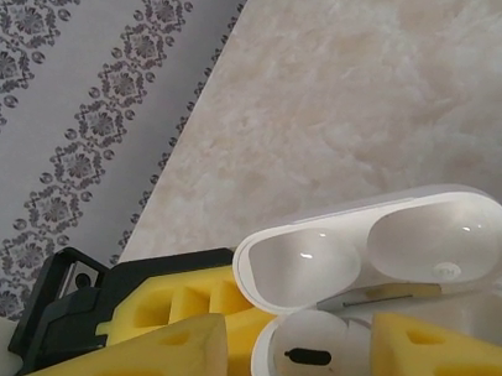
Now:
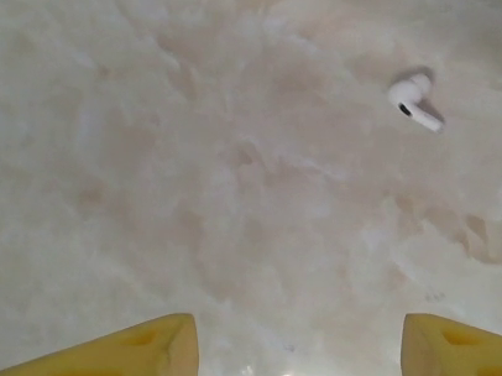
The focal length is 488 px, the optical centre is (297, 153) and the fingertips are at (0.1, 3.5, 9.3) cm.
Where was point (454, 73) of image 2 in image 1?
out of view
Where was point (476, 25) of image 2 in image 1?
out of view
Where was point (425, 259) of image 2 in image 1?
out of view
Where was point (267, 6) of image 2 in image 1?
[434, 120]
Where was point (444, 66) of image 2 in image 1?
out of view
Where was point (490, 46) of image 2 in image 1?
out of view
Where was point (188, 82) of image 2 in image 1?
[380, 177]
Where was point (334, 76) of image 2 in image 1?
[492, 152]
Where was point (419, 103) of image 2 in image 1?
out of view
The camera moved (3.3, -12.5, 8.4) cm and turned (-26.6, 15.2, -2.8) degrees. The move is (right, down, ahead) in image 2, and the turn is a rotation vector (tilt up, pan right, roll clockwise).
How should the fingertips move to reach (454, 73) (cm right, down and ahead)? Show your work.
Match in image 1: out of view, so can't triangulate
Estimated depth ≈ 25.1 cm
Right of the camera = (x − centre x) × depth ÷ focal length = (454 − 297) × 25.1 ÷ 488 = 8.1 cm
Down from the camera = (y − centre y) × depth ÷ focal length = (73 − 153) × 25.1 ÷ 488 = -4.1 cm
Offset = (right, down, depth) − fingertips = (8.1, -4.1, 25.1) − (0.1, 3.5, 9.3) = (8.0, -7.6, 15.8) cm
Between the fingers? no
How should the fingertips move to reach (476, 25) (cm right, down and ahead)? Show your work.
Match in image 1: out of view, so can't triangulate
Estimated depth ≈ 24.9 cm
Right of the camera = (x − centre x) × depth ÷ focal length = (476 − 297) × 24.9 ÷ 488 = 9.1 cm
Down from the camera = (y − centre y) × depth ÷ focal length = (25 − 153) × 24.9 ÷ 488 = -6.5 cm
Offset = (right, down, depth) − fingertips = (9.1, -6.5, 24.9) − (0.1, 3.5, 9.3) = (9.0, -10.0, 15.6) cm
Between the fingers? no
